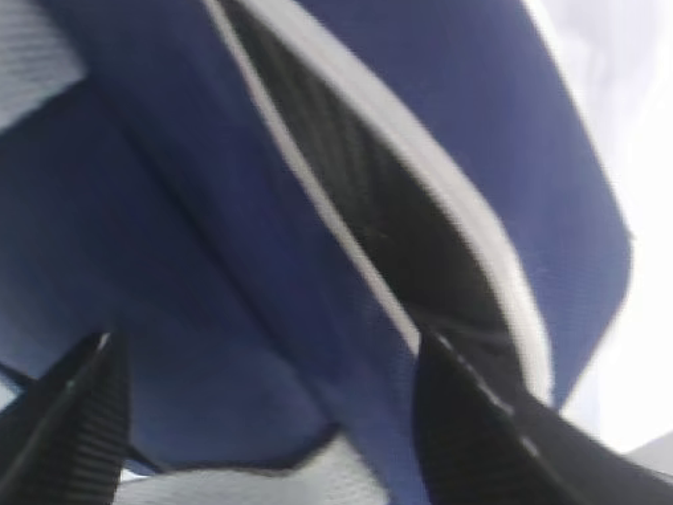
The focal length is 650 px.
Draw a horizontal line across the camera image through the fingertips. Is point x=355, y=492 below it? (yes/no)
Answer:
Yes.
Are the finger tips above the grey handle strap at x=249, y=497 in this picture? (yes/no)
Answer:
Yes.
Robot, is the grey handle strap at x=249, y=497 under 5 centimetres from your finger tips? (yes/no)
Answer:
Yes.
